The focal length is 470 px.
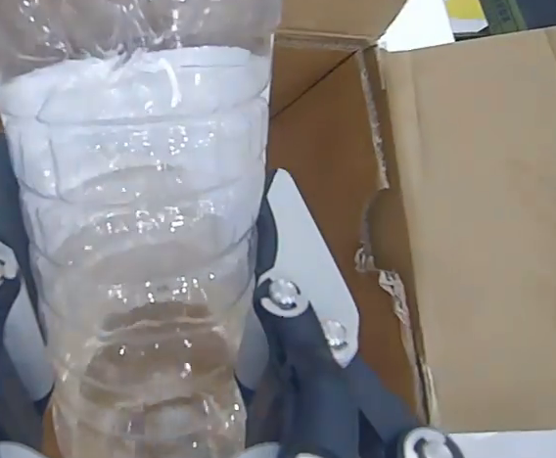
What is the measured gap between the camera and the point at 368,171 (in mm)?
326

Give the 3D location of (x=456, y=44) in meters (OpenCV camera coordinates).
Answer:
(0.111, -0.116, 0.320)

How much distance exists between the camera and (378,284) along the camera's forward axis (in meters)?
0.321

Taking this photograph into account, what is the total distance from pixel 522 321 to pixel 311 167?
16.1 centimetres

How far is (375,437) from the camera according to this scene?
3.36 inches

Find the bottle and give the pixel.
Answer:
(128, 129)

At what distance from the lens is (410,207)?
30.8 cm

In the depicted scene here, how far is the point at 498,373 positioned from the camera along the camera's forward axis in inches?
12.31

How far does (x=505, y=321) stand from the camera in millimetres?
312

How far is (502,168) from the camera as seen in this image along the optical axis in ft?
1.028

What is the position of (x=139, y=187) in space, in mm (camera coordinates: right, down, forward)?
(-28, -8, 94)

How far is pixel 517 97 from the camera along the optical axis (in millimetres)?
317

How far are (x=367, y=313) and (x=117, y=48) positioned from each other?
0.273 metres
